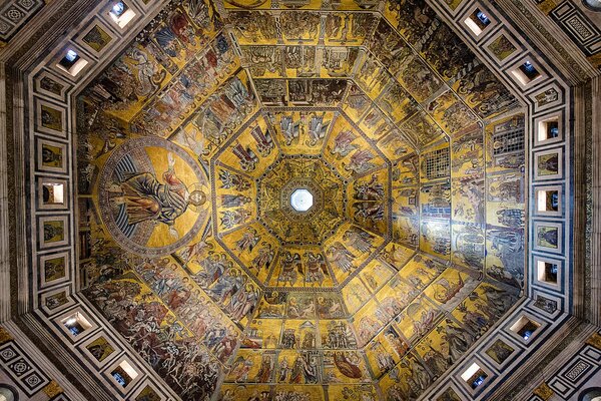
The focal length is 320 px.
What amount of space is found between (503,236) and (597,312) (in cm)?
272

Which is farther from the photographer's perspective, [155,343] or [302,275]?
[302,275]

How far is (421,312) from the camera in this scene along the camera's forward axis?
1134 cm

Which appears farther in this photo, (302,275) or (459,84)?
(302,275)

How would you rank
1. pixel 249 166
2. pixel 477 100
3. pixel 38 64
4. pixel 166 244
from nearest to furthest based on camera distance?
pixel 38 64 < pixel 477 100 < pixel 166 244 < pixel 249 166

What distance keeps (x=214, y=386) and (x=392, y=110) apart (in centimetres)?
1172

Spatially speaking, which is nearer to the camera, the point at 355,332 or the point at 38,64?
the point at 38,64

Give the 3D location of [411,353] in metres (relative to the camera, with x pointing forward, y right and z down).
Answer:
(10.98, 3.83, 5.28)

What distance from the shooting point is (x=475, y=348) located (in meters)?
9.48

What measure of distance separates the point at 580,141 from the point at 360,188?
7985 mm

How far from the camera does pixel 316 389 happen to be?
37.9 ft

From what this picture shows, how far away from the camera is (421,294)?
1166 centimetres

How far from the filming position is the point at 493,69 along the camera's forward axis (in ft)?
27.5

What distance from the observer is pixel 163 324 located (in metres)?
10.9

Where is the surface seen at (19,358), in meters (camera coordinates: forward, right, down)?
(7.76, -6.87, 3.86)

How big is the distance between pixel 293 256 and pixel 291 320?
2949 mm

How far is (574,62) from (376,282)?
30.6 ft

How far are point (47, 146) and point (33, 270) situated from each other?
3.18 metres

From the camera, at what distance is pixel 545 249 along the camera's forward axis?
830 centimetres

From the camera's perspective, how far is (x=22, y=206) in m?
7.66

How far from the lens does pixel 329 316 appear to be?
13.1m

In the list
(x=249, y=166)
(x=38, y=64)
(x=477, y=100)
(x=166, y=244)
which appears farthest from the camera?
(x=249, y=166)

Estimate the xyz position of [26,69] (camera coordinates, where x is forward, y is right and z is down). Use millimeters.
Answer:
(7457, -6435, -3071)
